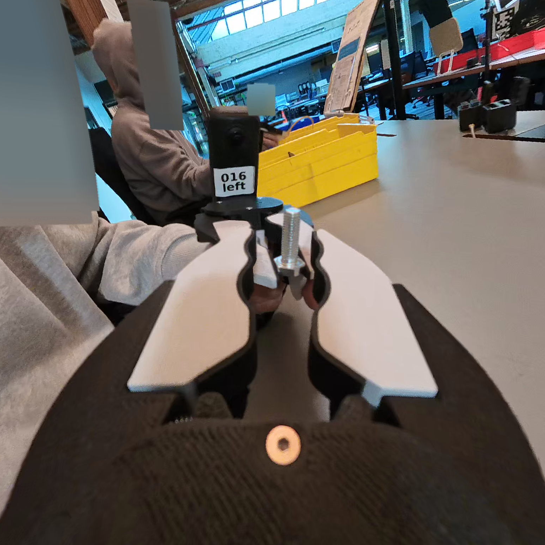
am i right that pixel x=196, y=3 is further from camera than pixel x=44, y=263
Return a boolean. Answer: True
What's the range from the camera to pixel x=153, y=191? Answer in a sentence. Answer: Seen from the camera, pixel x=153, y=191 lies at a depth of 1082 mm.
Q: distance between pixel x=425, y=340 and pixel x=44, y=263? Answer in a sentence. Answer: Pixel x=44, y=263 lies at a distance from pixel x=425, y=340 of about 345 mm.
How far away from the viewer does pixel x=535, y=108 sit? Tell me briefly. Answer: The camera sees pixel x=535, y=108 at a depth of 1912 mm.
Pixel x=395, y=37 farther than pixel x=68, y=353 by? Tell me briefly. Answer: The extra depth of pixel x=395, y=37 over pixel x=68, y=353 is 1030 mm.
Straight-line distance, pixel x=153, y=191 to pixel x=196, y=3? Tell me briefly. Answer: The estimated distance from pixel x=196, y=3 to pixel x=153, y=191 is 5599 mm.
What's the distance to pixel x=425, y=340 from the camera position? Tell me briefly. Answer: Along the camera's viewing axis, pixel x=425, y=340 is 76 mm out.
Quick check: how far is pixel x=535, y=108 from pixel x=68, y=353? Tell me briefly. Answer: The estimated distance from pixel x=68, y=353 to pixel x=535, y=108 is 2985 mm.
